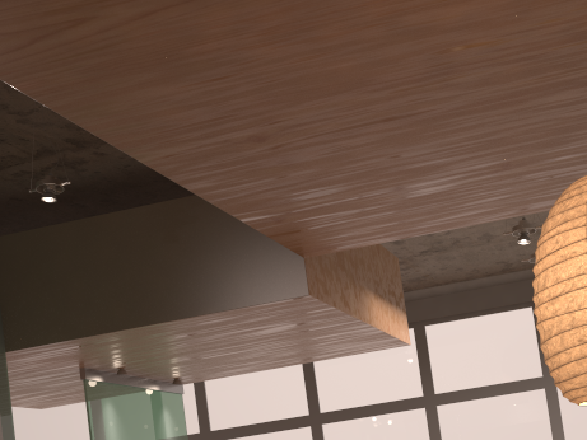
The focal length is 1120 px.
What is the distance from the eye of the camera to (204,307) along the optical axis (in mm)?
5320

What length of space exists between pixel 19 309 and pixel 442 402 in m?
4.58

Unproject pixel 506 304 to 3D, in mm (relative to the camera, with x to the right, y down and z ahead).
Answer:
(1761, 688, 9239)

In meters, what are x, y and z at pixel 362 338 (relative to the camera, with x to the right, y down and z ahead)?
(0.40, 0.70, 6.64)

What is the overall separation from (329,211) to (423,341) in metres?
5.13

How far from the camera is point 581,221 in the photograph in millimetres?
2102

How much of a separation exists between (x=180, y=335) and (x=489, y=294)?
4180mm

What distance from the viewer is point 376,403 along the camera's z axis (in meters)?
9.45

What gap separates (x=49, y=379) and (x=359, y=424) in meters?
3.54

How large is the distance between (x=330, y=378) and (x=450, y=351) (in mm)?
1071

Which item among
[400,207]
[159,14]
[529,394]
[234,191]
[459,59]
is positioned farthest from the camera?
[529,394]

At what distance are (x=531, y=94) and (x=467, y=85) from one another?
254 millimetres

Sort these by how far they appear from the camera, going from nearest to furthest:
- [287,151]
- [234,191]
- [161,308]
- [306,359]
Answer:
[287,151]
[234,191]
[161,308]
[306,359]

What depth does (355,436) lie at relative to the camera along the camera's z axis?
372 inches

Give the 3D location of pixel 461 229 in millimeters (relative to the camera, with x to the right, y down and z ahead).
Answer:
(1138, 60, 7634)

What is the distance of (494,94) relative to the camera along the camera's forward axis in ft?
11.3

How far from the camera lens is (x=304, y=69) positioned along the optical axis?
3.10 meters

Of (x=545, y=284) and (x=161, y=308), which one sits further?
(x=161, y=308)

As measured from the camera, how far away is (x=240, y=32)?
9.32 feet

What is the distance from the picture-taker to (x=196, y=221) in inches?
213

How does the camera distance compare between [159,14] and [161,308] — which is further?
[161,308]

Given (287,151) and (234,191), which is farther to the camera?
(234,191)

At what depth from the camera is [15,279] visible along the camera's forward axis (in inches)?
223
